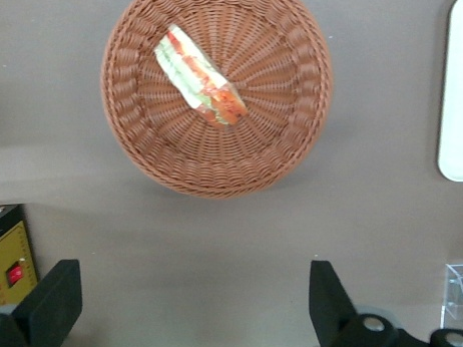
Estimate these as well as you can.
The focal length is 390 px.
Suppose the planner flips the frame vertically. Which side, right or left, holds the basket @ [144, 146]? left
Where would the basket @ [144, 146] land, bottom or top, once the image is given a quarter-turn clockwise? top
